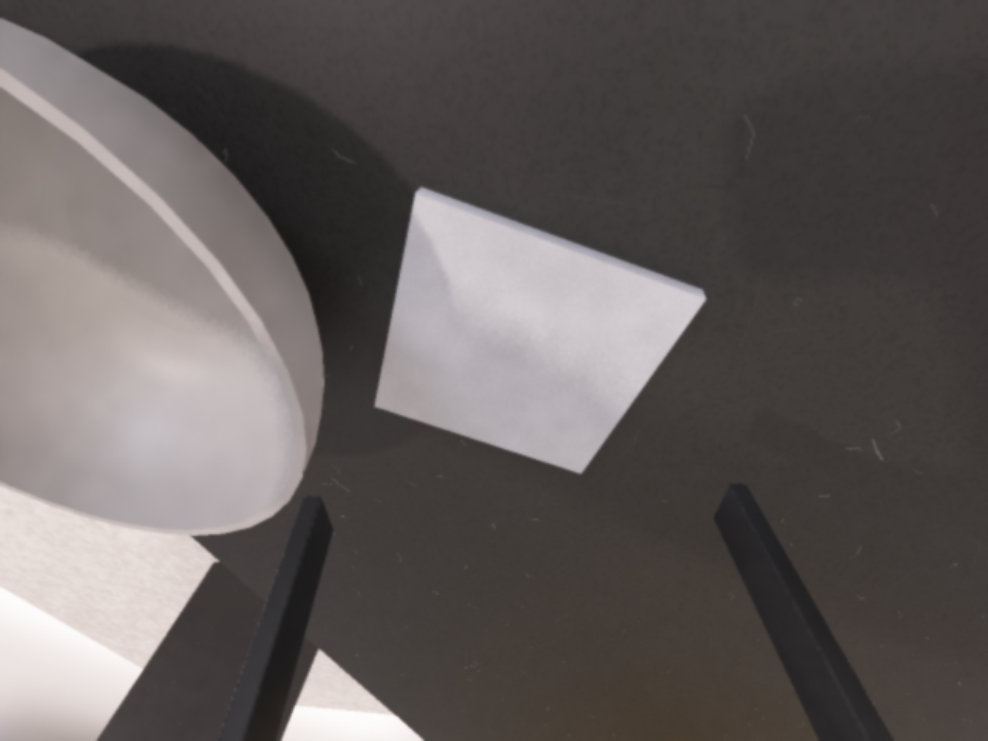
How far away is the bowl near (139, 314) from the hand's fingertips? About 153 millimeters.
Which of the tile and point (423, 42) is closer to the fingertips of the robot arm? The tile.
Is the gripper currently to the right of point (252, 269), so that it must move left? Yep.
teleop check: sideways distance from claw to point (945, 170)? 96 millimeters right.
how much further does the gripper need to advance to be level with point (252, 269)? About 16 millimeters.
